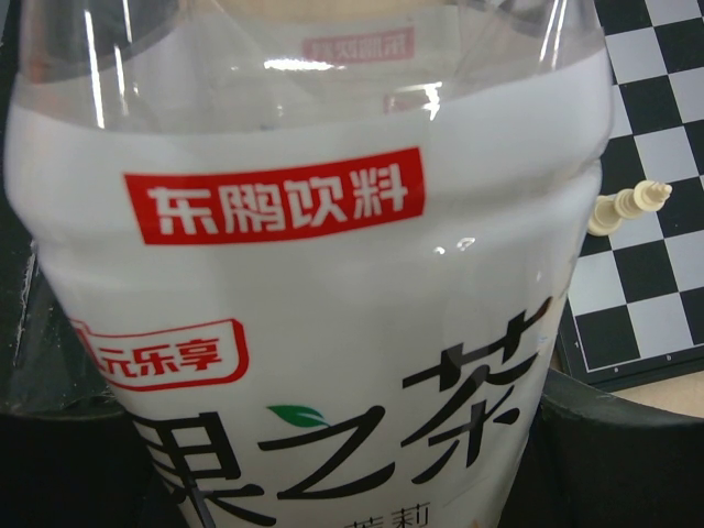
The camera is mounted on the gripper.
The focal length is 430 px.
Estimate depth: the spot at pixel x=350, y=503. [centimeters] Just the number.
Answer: 6.1
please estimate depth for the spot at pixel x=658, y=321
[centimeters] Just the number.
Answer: 27.3
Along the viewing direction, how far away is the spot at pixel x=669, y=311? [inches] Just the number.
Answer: 10.8
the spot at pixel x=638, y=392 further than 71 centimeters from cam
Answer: no
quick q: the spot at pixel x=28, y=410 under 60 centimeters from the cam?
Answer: yes
